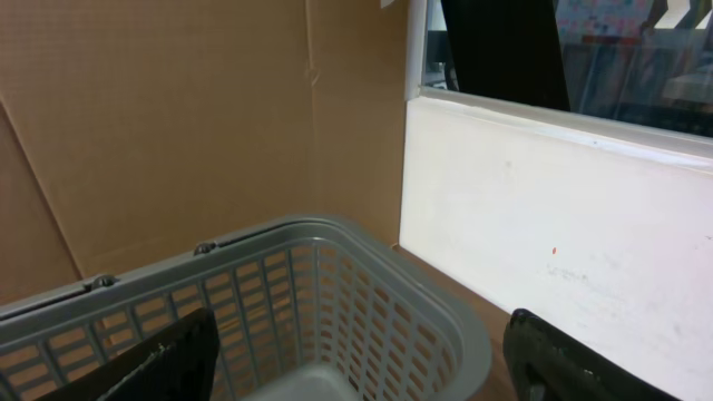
How far does the grey basket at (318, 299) lie from the point of view of this shot? Answer in cm. No need to be exact. Number only.
49
So is the grey basket left of the fingers, or right of them?
left
